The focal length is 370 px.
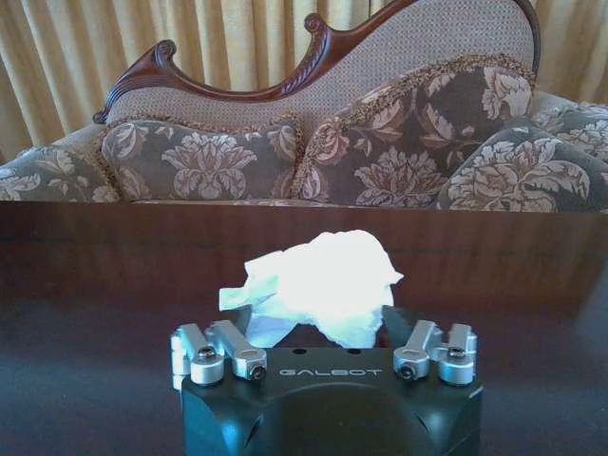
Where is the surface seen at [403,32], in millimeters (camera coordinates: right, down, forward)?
(357, -685, 1276)

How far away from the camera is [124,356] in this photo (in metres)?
0.207

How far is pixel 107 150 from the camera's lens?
1.269 metres

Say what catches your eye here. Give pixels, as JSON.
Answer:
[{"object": "paper", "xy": [318, 285]}]

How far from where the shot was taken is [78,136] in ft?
4.464

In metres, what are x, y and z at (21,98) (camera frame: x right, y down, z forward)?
(-1.496, -0.715, 1.983)

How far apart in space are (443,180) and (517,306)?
1026 millimetres

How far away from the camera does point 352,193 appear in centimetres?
122.6

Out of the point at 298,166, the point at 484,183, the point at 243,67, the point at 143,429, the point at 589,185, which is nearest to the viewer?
the point at 143,429

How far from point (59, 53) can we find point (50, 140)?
48.4 centimetres

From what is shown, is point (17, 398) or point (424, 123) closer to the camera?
point (17, 398)

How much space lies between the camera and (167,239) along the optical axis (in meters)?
0.313

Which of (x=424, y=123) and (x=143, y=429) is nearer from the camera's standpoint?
(x=143, y=429)

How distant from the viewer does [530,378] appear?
0.638 ft

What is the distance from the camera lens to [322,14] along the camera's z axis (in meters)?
1.724

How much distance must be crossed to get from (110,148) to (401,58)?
1047 mm

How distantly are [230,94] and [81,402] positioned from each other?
141.9 cm

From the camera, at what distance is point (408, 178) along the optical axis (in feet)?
3.929
